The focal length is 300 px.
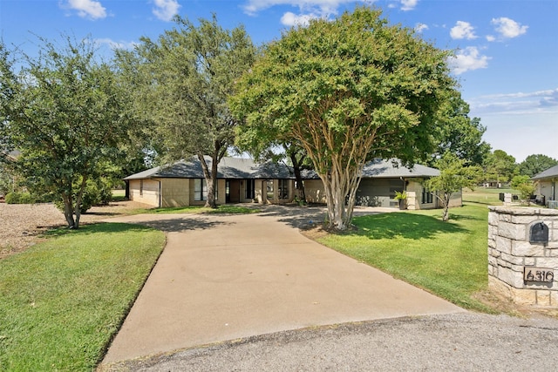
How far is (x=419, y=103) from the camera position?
1009 cm

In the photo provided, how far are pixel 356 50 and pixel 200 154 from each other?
13934 millimetres

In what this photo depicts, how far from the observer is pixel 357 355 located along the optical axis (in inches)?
131

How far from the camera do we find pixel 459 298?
16.3 feet

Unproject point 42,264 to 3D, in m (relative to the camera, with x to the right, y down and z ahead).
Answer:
(-5.22, 1.73, 6.58)

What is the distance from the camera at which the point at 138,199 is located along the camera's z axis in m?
27.1

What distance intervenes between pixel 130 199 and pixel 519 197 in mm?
40655

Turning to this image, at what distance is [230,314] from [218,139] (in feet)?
48.4

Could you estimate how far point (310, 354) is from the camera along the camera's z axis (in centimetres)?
336

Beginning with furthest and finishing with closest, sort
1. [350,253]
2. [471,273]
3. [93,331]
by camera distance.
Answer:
[350,253], [471,273], [93,331]

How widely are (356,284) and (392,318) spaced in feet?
4.87

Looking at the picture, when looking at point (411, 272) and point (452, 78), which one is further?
point (452, 78)

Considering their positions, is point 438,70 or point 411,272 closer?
point 411,272

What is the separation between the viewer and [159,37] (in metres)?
19.7

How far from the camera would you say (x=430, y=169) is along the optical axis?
2314cm

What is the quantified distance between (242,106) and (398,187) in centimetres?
1506

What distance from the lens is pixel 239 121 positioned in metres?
17.8

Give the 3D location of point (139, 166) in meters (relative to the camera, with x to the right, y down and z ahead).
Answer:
(-15.60, -2.14, 33.25)

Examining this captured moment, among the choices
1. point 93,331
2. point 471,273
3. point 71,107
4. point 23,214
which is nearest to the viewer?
point 93,331

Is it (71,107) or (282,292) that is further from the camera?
(71,107)

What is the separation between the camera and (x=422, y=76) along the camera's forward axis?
31.0ft

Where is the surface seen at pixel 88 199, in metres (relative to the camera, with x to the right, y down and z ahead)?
(-10.02, 0.69, 15.69)

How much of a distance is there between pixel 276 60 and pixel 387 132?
4.71 meters
